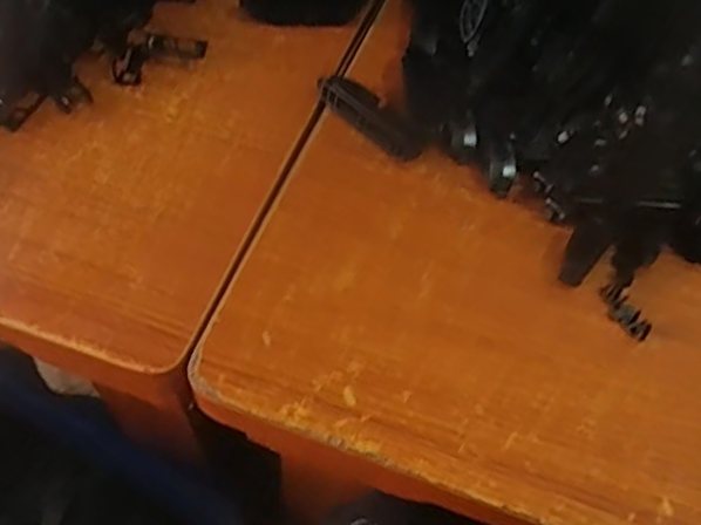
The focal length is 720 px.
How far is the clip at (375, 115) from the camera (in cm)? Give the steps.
Endpoints: (321, 77), (421, 153)
True size ≈ 7.8 cm
Apparent size = sqrt((421 - 321)^2 + (153 - 77)^2) = 126 px
Depth = focal length * true size / apparent size = 720 * 7.8 / 126 = 44.6 cm
